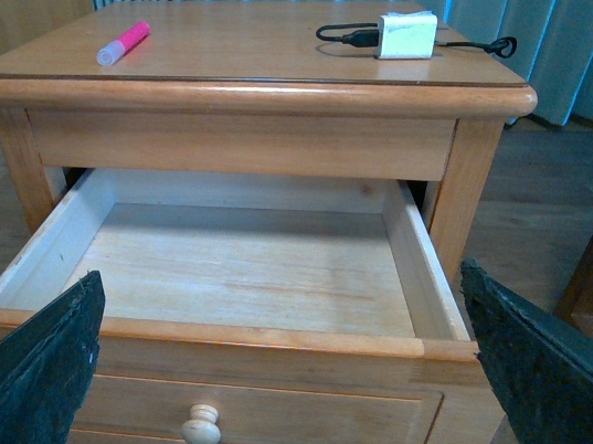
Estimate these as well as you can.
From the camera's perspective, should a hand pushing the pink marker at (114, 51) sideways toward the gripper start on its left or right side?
Left
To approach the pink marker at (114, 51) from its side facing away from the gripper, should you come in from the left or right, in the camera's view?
Left
